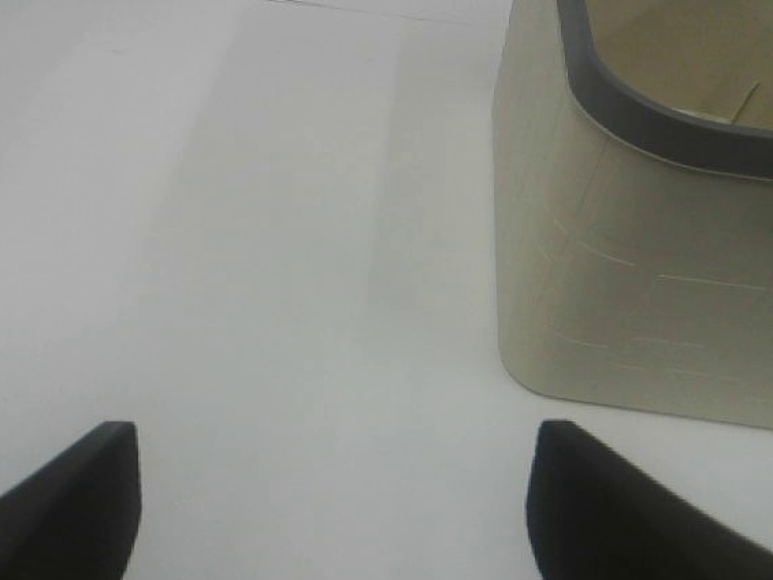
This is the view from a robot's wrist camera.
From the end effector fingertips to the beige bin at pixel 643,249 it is 22.7 cm.
